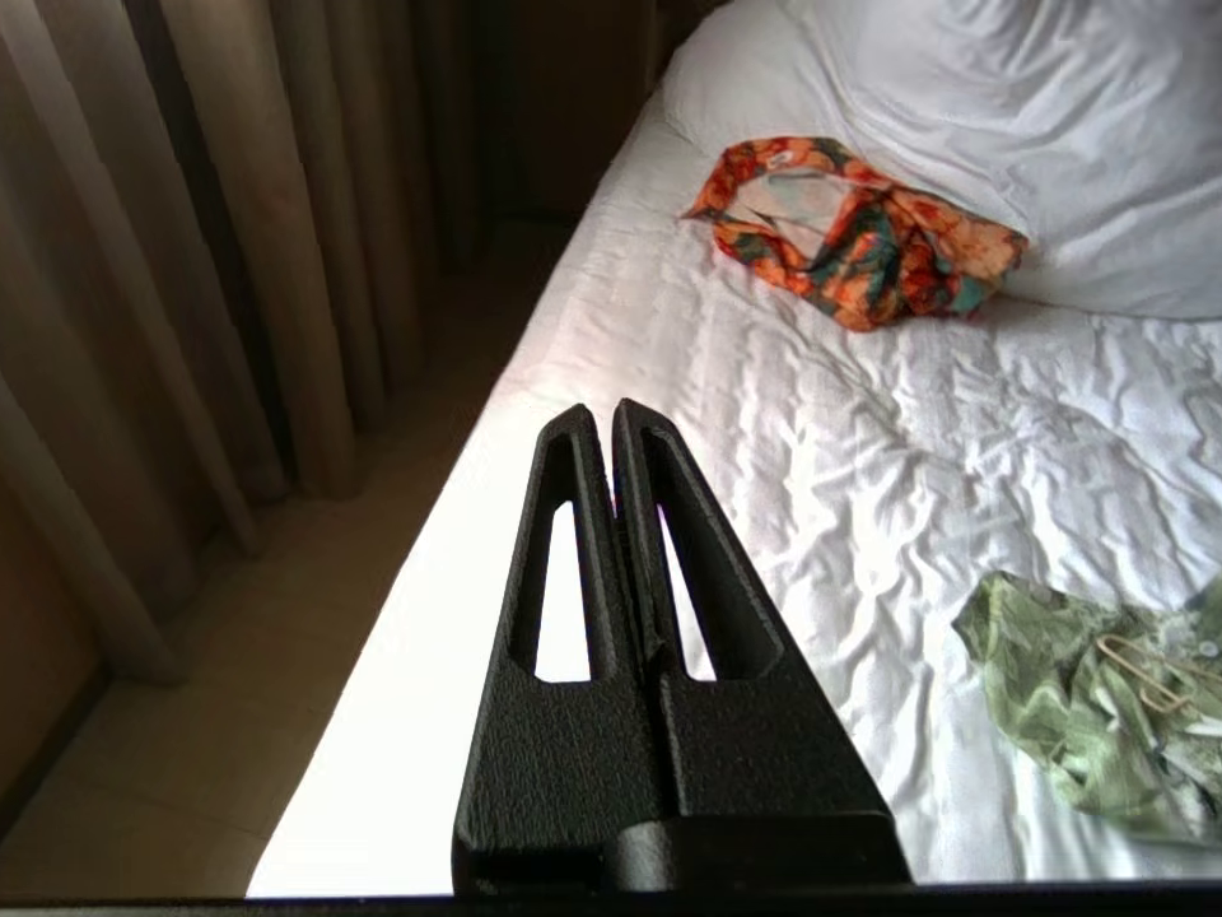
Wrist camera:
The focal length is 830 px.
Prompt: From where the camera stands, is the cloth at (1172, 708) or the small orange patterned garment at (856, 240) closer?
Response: The cloth

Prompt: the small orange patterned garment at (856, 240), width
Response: Roughly 19.3 cm

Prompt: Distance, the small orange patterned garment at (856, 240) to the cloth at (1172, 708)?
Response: Roughly 66.1 cm

